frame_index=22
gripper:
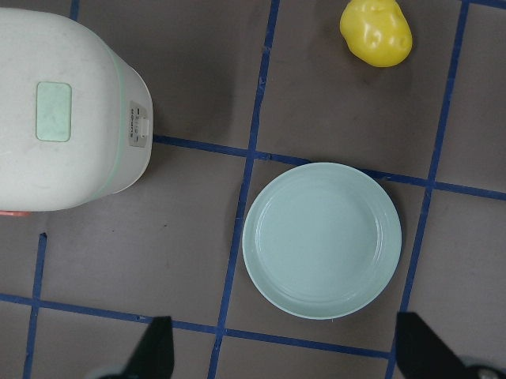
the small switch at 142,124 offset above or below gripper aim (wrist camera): up 10.6 cm
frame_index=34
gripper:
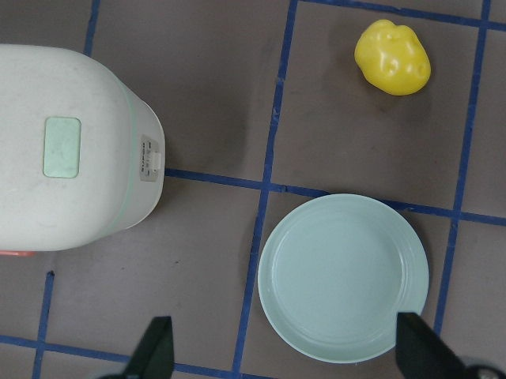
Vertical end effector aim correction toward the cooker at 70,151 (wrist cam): up
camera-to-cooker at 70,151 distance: 26.9 cm
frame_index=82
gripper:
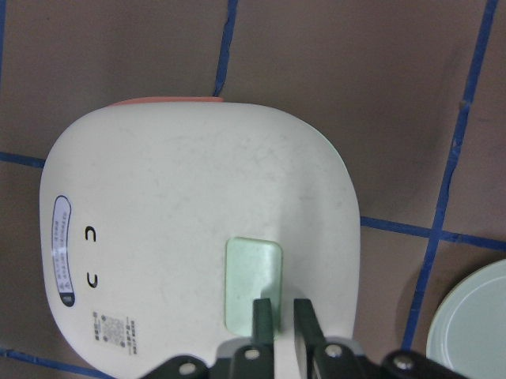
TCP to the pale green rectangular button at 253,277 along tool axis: 3.7 cm
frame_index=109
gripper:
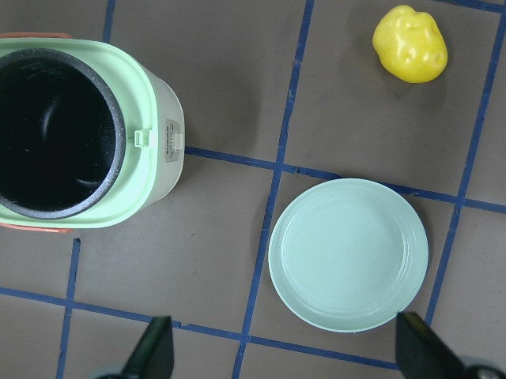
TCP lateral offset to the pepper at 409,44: right 16.1 cm
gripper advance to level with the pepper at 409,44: 26.7 cm
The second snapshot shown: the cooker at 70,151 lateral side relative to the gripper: left
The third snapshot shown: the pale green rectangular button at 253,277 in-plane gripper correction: left 1.3 cm, up 0.8 cm
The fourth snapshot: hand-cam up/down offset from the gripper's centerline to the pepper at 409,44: up 19.7 cm
